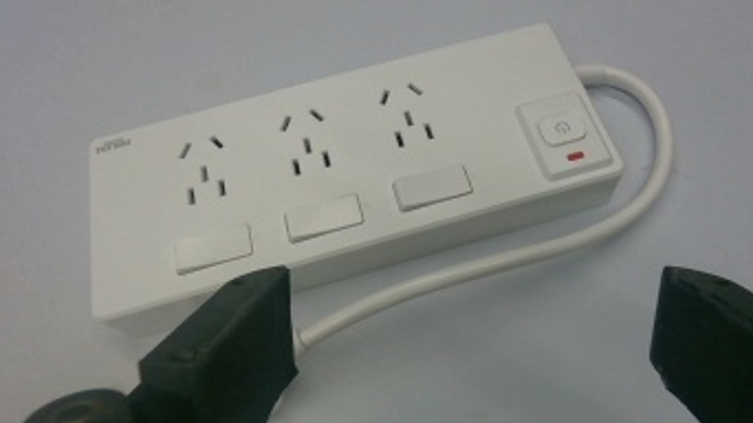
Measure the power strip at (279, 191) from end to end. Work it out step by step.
True size ≈ 20.8 cm
Endpoints: (92, 241), (593, 110)
Apparent size = √((593 - 92)² + (241 - 110)²) = 518 px
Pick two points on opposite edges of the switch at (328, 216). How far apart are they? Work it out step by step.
True size ≈ 2.9 cm
Endpoints: (286, 227), (359, 209)
Apparent size = √((359 - 286)² + (227 - 209)²) = 75 px
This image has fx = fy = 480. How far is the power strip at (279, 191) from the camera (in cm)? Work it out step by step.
Distance = focal length × true size / apparent size = 480 × 20.8 / 518 = 19.3 cm
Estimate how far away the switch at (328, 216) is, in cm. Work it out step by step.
Distance = focal length × true size / apparent size = 480 × 2.9 / 75 = 18.6 cm
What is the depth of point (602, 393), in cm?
18.0
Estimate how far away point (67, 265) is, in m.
0.21
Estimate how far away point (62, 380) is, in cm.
19.2
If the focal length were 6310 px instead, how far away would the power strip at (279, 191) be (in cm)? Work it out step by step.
Distance = focal length × true size / apparent size = 6310 × 20.8 / 518 = 253.4 cm
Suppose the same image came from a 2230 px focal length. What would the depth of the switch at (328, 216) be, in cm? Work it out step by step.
Distance = focal length × true size / apparent size = 2230 × 2.9 / 75 = 86.2 cm
